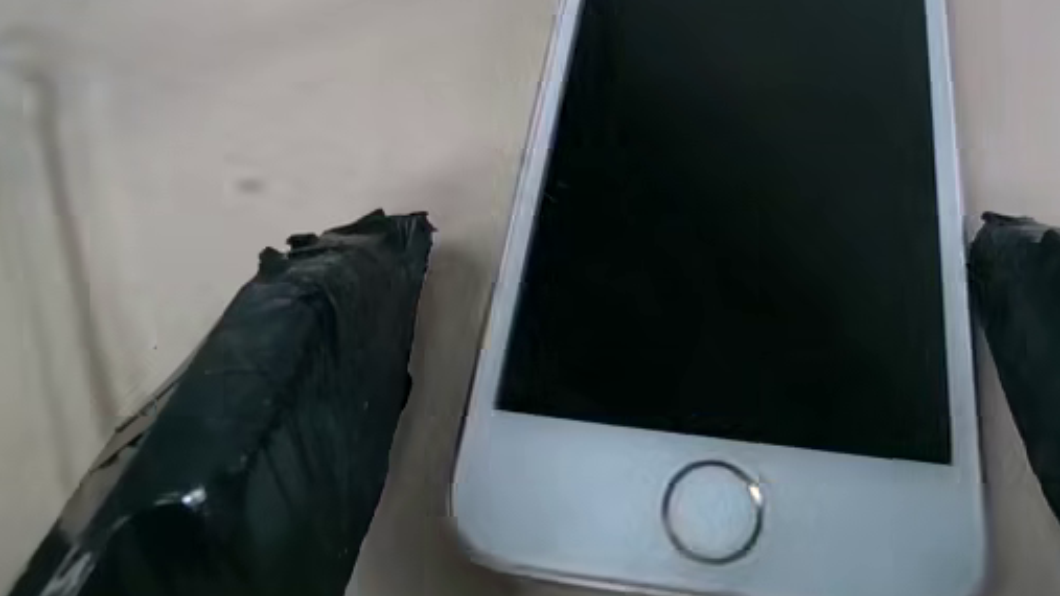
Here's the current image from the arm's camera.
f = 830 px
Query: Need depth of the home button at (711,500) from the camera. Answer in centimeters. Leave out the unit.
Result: 8.7
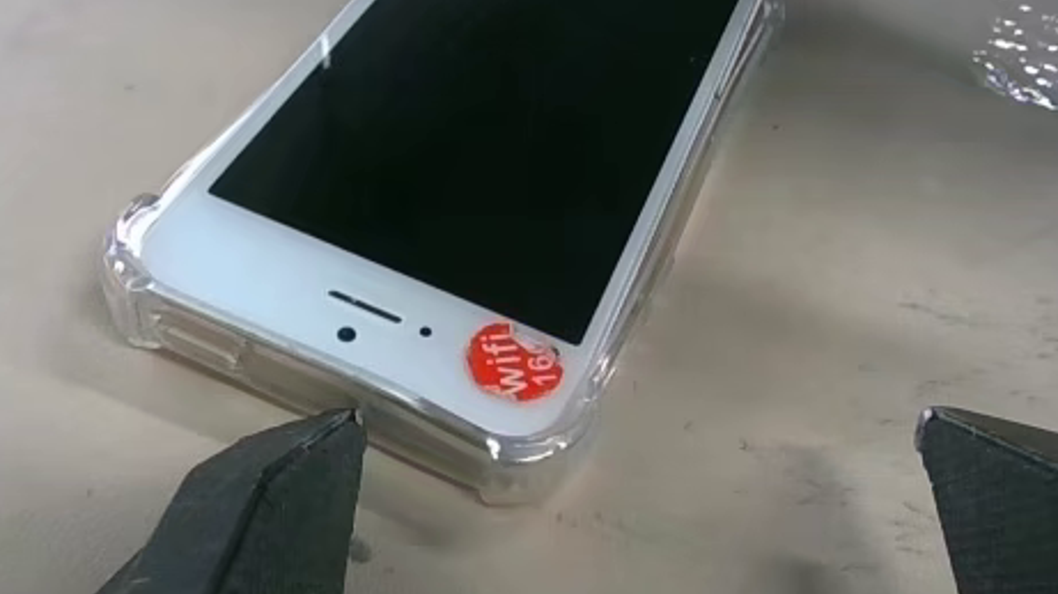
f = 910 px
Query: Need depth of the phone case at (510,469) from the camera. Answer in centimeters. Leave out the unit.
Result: 10.3
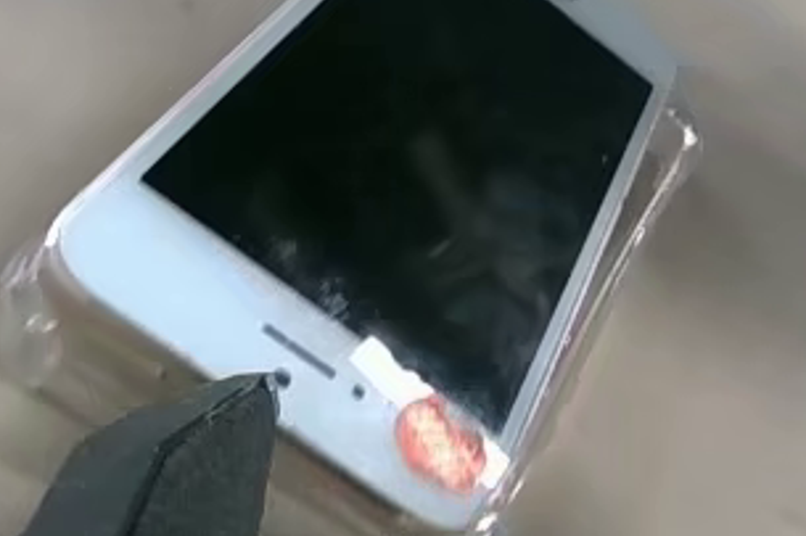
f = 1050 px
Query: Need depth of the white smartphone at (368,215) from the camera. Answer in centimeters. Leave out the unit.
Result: 13.1
